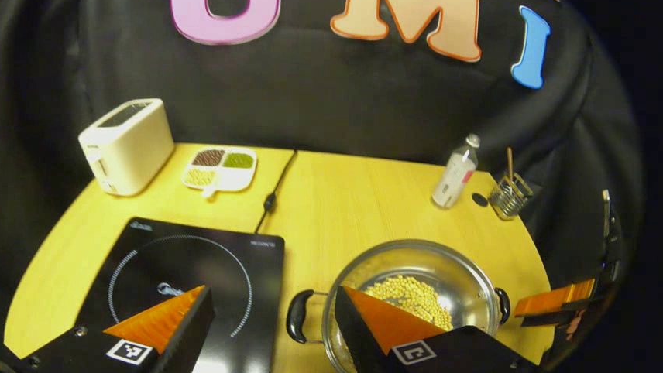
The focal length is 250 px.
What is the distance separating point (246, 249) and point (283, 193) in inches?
7.35

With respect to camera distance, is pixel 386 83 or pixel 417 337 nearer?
pixel 417 337

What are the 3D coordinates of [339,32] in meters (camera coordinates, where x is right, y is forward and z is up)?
(0.037, 0.407, 0.344)

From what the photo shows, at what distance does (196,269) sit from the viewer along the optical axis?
0.848 ft

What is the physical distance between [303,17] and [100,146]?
1.550ft

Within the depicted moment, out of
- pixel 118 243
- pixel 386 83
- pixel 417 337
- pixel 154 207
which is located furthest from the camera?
pixel 386 83

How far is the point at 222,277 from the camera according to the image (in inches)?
10.36

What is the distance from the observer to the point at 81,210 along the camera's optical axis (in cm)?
30.6

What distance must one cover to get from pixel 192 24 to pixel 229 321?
61.2 centimetres

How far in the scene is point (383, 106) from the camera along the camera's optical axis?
0.526 meters

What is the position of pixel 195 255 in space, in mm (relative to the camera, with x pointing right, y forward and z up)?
(-172, 274, -104)

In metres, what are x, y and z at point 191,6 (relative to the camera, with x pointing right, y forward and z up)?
(-0.258, 0.323, 0.439)

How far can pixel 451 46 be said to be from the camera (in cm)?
41.1

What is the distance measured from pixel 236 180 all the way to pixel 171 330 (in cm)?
41.5

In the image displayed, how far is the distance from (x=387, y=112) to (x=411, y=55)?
16.3 centimetres

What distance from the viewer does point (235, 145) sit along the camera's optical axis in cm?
58.5

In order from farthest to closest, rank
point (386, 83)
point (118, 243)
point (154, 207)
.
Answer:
1. point (386, 83)
2. point (154, 207)
3. point (118, 243)

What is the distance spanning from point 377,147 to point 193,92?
0.469 m

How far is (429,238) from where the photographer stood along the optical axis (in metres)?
0.444

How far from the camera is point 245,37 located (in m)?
0.399

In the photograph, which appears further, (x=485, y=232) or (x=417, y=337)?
(x=485, y=232)

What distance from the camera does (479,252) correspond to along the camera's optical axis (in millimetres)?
434

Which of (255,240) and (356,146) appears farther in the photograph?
(356,146)
